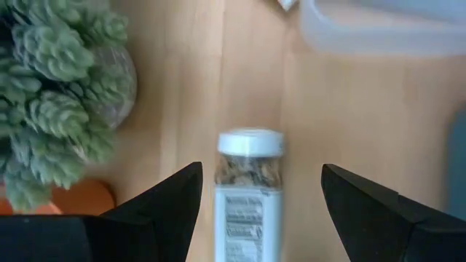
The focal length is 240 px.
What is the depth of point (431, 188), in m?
0.166
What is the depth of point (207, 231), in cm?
19.3
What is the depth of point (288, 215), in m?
0.182
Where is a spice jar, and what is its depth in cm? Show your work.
Position in the image: (248, 175)
Edges: (215, 195), (281, 196)
Span in pixels = √((281 − 215)² + (196 − 195)²) = 66 px
Actual span ≈ 4.0 cm
Distance = focal length × actual span ÷ span in pixels = 240 × 4.0 ÷ 66 = 14.5 cm
